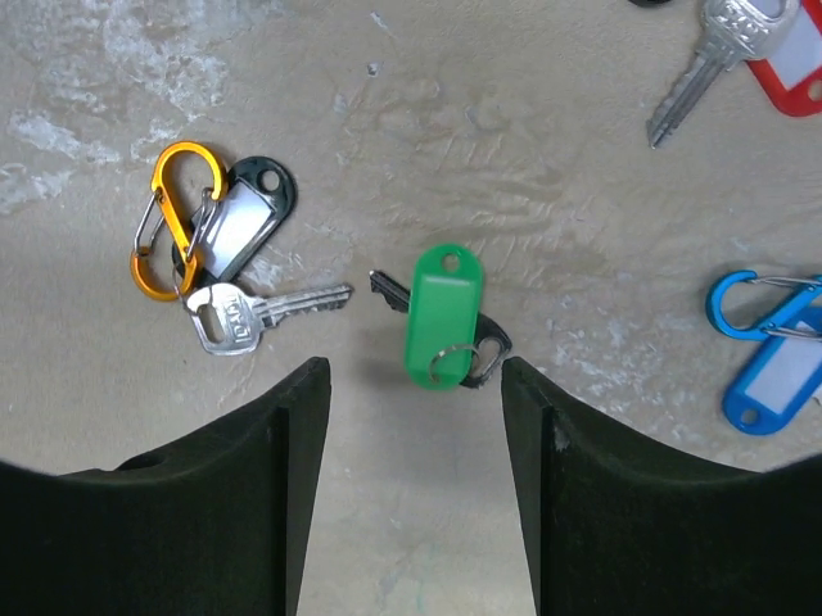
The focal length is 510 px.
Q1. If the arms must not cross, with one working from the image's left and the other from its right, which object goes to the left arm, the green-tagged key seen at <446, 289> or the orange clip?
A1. the orange clip

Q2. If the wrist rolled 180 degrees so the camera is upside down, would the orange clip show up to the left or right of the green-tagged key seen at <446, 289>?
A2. right

